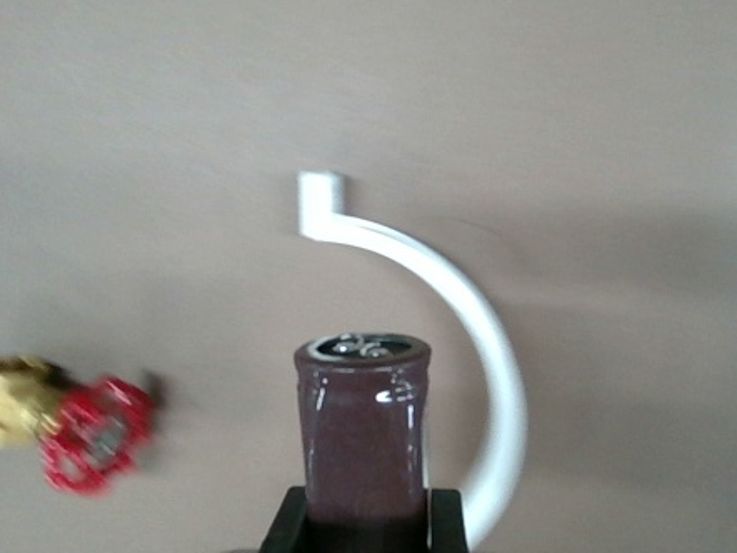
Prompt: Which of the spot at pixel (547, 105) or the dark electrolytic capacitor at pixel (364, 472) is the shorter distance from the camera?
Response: The dark electrolytic capacitor at pixel (364, 472)

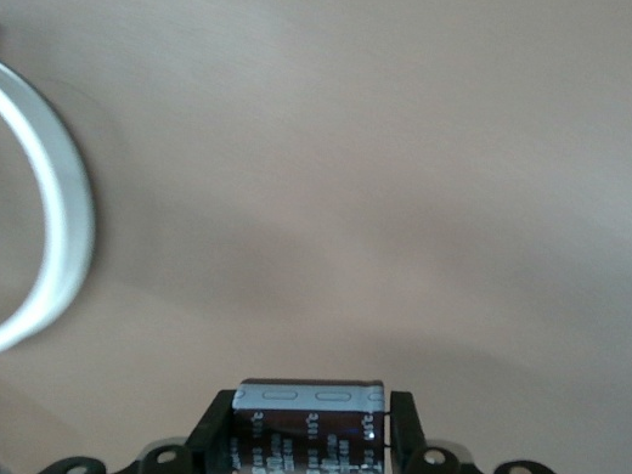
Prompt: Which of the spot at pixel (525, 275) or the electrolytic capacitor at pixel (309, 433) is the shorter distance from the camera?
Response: The electrolytic capacitor at pixel (309, 433)

